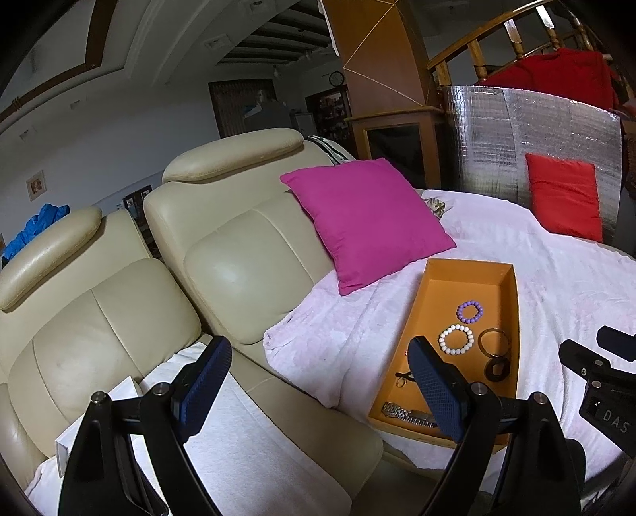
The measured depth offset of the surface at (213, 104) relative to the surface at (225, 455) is 3078mm.
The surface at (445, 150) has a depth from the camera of 981mm.
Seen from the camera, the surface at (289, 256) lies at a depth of 599mm.
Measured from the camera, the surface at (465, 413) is 62mm away.
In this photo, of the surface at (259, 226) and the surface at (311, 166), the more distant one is the surface at (311, 166).
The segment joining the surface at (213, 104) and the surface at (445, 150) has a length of 4212mm.
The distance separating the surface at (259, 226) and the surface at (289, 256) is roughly 110mm.
